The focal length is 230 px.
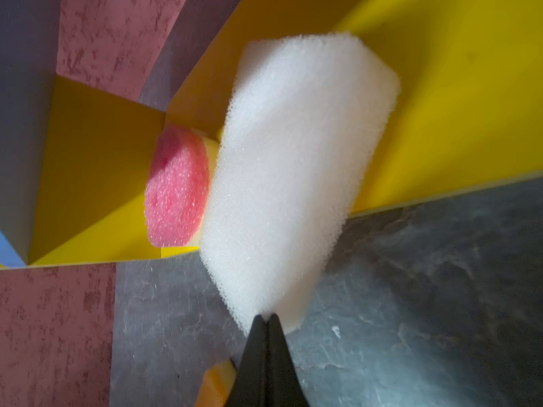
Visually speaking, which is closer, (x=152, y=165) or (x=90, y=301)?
(x=152, y=165)

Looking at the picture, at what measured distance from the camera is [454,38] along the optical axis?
0.297ft

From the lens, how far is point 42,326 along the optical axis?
1.457ft

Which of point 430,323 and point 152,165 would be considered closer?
point 430,323

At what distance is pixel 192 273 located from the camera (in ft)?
0.818

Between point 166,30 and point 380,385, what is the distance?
1.793 ft

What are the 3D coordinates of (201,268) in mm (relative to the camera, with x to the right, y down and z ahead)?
(-74, 63, 237)

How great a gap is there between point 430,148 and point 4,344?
0.691 meters

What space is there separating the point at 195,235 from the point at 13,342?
1.720 ft

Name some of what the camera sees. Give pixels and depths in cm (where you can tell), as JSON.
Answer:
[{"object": "off-white sponge", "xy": [293, 168]}, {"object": "round red-pink sponge", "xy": [177, 190], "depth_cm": 17.5}]

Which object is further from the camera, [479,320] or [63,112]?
[63,112]

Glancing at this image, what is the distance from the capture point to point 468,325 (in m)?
0.092

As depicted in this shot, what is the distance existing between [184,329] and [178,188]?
164mm

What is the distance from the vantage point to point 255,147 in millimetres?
117

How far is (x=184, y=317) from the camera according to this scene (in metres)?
0.253

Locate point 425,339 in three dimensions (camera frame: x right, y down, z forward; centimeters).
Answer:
(6.5, 5.4, 10.1)

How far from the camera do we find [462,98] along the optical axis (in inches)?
3.46

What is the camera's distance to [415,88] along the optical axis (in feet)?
0.324
